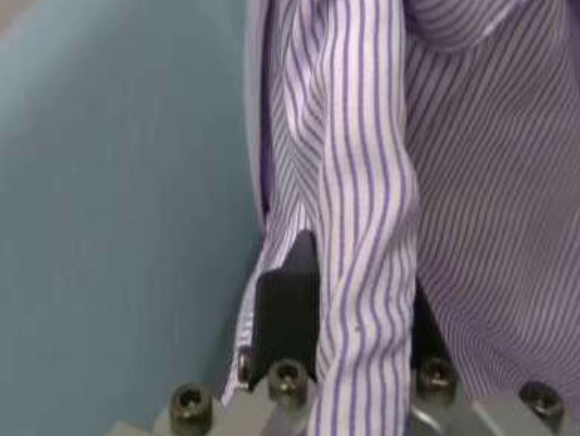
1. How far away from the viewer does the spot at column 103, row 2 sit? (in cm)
about 56.0 centimeters
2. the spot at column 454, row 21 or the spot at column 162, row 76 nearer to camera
the spot at column 454, row 21
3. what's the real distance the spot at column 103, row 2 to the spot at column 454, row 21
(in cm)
about 51.8 centimeters
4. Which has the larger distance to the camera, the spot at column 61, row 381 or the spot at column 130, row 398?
the spot at column 130, row 398
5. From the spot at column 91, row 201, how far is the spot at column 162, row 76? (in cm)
about 16.8 centimeters
